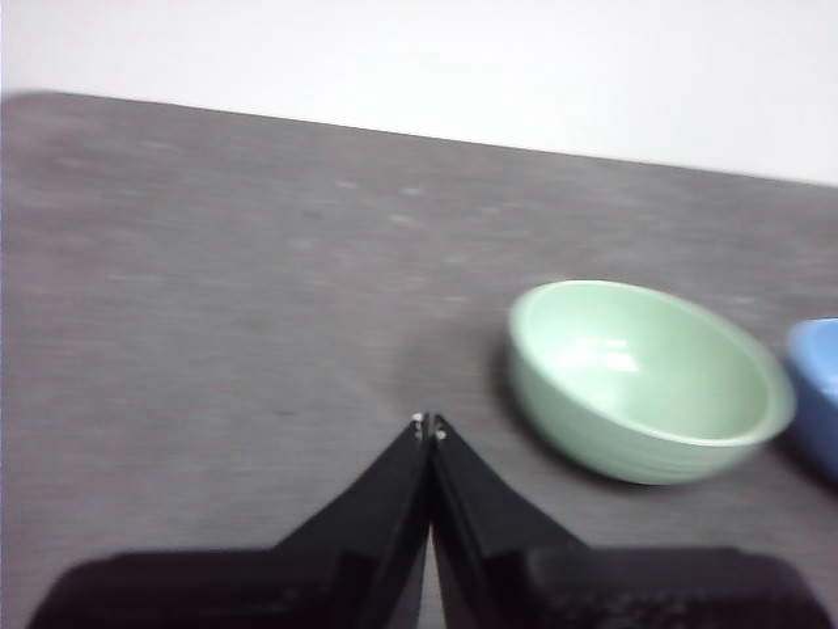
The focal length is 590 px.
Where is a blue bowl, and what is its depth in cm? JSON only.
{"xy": [813, 340], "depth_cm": 36.3}
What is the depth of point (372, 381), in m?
0.33
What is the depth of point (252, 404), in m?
0.30
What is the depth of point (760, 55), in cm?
75.0
